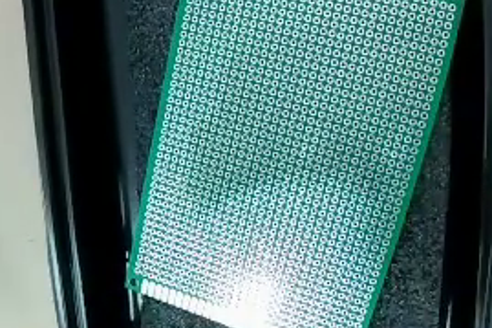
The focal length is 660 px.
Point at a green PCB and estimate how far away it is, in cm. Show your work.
Position in the image: (297, 140)
Edges: (158, 115), (417, 174)
Span in pixels = sqrt((417 - 158)^2 + (174 - 115)^2) = 266 px
Physical span ≈ 7.9 cm
Depth = focal length * physical span / span in pixels = 660 * 7.9 / 266 = 19.6 cm
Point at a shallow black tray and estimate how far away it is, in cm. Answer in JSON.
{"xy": [50, 105], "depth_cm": 19.8}
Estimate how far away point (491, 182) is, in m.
0.157
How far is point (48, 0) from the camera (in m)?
0.191
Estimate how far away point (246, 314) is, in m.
0.208
